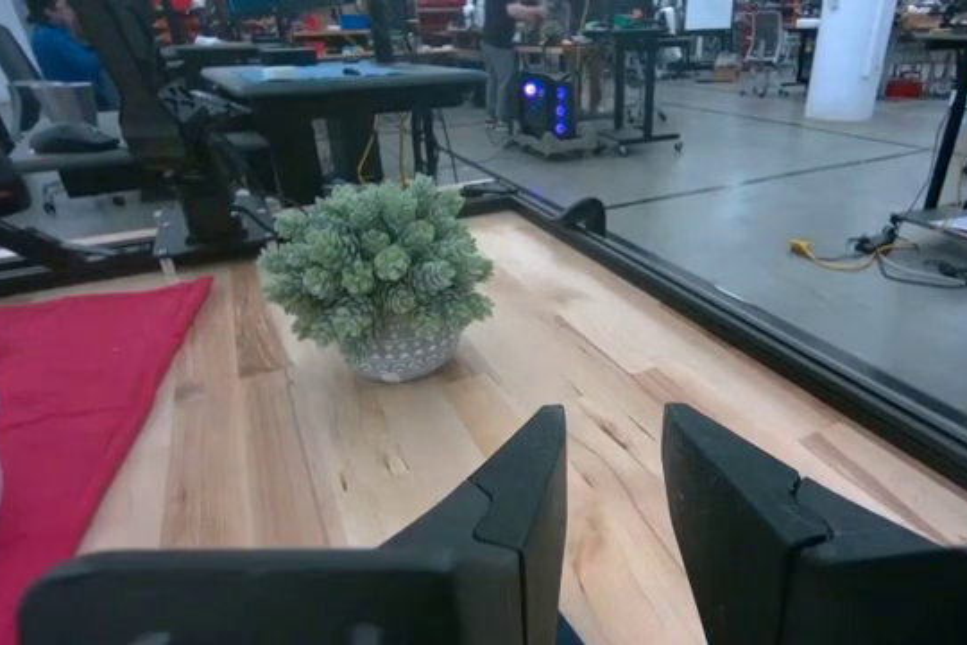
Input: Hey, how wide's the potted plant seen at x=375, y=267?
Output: Close to 129 mm.
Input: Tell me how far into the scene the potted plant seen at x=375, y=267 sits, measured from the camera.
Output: The camera is 354 mm from the potted plant seen at x=375, y=267.
